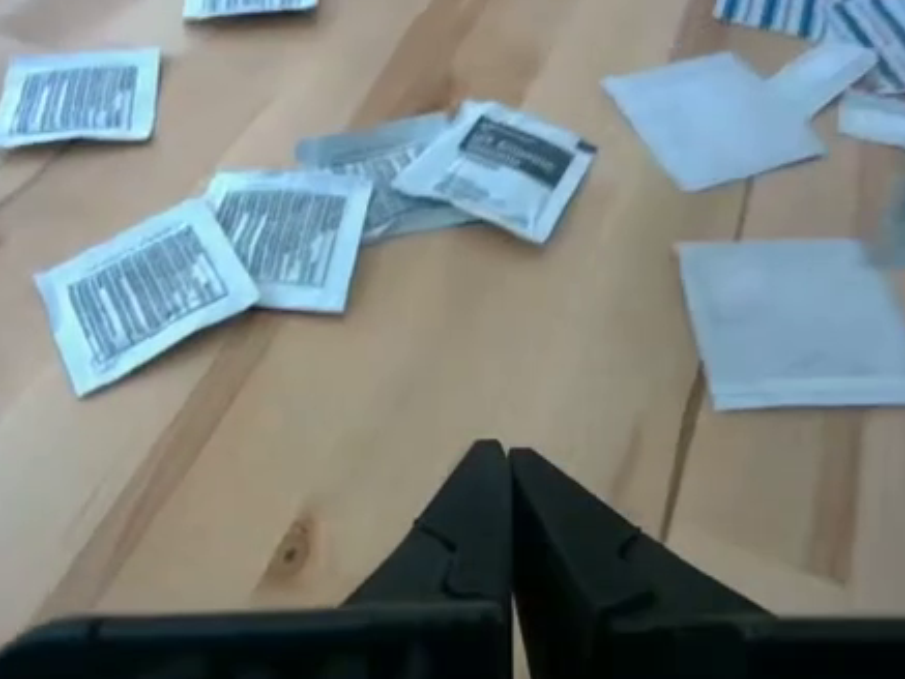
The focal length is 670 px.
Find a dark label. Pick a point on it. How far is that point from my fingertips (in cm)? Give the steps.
Where the fingertips would meet: at (515, 475), depth ≈ 11.0 cm
Dark label: at (504, 145), depth ≈ 23.1 cm
Ahead = object depth − fingertip depth = 23.1 − 11.0 = 12.1 cm
Right of the fingertips ≈ 0.8 cm
Down from the fingertips ≈ -9.2 cm
Distance = √(ahead² + right² + down²) = √(12.1² + 0.8² + (-9.2)²) = 15.2 cm
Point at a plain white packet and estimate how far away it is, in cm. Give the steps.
Pixel: (804, 340)
Edge pixels: (692, 326), (903, 321)
Apparent size = √((903 − 692)² + (326 − 321)²) = 211 px
Actual size ≈ 6.5 cm
Distance from the camera = focal length × actual size / apparent size = 670 × 6.5 / 211 = 20.6 cm
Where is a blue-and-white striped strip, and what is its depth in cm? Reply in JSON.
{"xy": [767, 13], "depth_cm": 28.1}
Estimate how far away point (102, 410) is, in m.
0.181
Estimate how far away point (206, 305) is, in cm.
19.4
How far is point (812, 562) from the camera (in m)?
0.162
